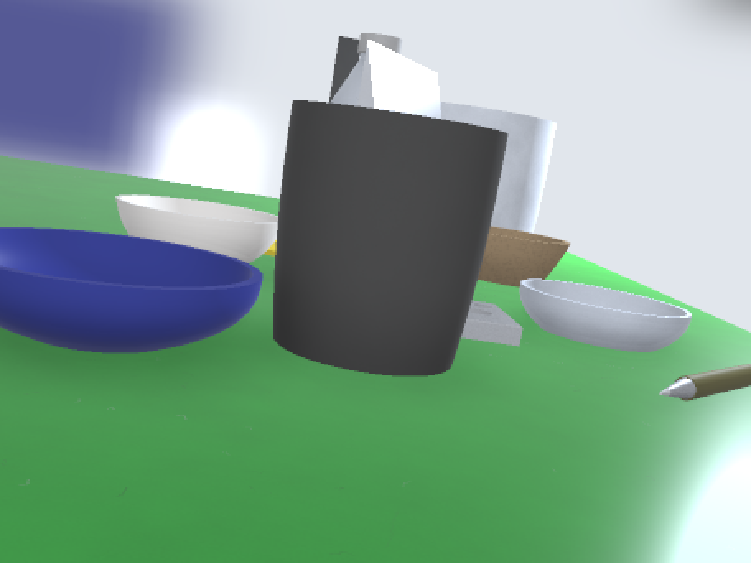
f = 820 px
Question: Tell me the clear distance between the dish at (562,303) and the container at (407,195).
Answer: 10.0 cm.

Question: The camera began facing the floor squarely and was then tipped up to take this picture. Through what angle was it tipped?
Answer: 81°.

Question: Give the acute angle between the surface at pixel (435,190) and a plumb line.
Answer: 1°.

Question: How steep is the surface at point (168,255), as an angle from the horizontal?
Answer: 82°.

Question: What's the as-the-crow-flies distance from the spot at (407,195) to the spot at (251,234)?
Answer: 19.2 cm.

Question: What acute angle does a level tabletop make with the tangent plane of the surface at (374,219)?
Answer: 88°.

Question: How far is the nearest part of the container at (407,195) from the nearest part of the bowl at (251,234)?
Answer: 9.2 cm.

